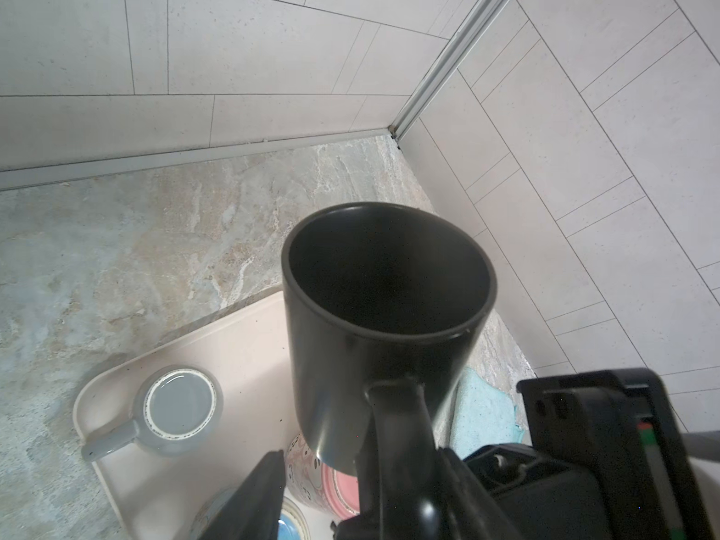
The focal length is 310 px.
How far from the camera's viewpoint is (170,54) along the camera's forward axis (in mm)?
367

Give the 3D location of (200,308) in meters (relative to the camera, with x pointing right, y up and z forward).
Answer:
(-0.200, -0.047, 0.383)

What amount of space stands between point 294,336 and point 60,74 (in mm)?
403

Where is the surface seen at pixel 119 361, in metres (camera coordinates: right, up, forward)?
(-0.256, -0.092, 0.322)

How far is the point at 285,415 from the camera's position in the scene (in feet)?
1.242

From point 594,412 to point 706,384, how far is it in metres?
0.725

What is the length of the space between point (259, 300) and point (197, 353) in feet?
0.325

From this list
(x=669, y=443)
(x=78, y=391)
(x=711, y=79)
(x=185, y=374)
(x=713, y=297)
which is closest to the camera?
(x=669, y=443)

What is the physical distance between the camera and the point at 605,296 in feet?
1.981

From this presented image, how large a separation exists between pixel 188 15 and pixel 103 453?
1.344 ft

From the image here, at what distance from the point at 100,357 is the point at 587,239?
30.64 inches

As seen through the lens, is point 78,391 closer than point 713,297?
Yes

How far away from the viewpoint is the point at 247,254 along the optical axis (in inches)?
17.46

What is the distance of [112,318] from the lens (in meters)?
0.335

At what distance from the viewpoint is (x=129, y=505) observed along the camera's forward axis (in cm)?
27.7

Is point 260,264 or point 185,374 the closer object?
point 185,374

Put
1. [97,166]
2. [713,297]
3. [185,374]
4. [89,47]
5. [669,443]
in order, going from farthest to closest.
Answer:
[713,297] > [97,166] > [89,47] > [185,374] > [669,443]

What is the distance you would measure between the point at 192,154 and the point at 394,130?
1.619ft

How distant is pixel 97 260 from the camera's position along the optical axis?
35.0 cm

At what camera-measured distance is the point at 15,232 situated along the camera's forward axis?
324mm

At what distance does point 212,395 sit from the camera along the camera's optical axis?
0.857 ft

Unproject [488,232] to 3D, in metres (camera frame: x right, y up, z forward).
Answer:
(0.302, 0.077, 0.729)

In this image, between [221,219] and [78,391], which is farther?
[221,219]
